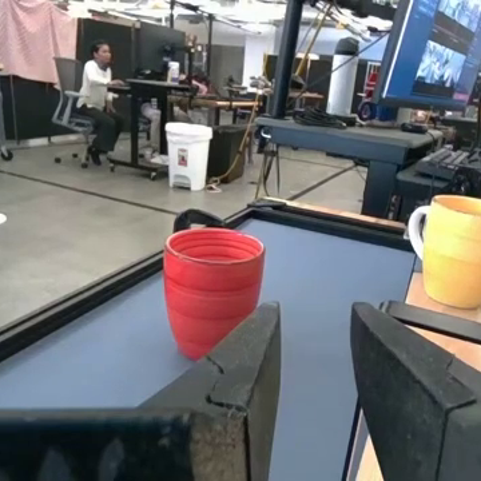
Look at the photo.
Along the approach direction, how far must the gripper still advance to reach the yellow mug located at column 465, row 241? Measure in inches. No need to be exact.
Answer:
Approximately 12 in.
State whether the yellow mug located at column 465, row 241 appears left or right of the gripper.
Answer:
Right!
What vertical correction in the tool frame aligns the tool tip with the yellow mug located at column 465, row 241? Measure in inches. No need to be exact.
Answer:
Move 3 in down.
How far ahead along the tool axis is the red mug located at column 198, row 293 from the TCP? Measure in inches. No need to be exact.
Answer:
Roughly 9 in.
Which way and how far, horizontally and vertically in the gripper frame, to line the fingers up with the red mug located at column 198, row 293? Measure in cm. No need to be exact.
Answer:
Shift 8 cm left and 11 cm down.
